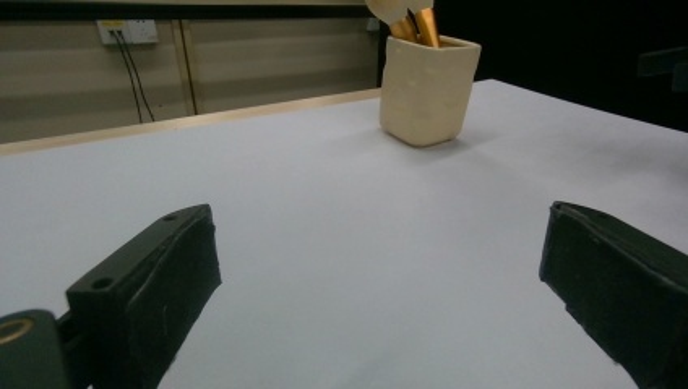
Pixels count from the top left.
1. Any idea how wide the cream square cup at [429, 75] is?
About 0.10 m
